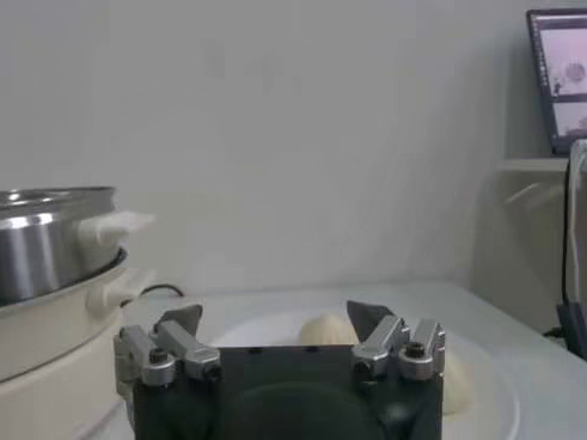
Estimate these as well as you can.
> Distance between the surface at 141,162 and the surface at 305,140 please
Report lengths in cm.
28.7 cm
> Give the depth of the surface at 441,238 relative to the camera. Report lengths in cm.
75.2 cm
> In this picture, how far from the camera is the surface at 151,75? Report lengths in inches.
25.4 in
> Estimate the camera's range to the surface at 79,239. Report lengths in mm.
317 mm
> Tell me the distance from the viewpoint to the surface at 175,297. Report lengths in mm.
709 mm
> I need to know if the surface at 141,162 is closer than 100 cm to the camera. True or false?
true
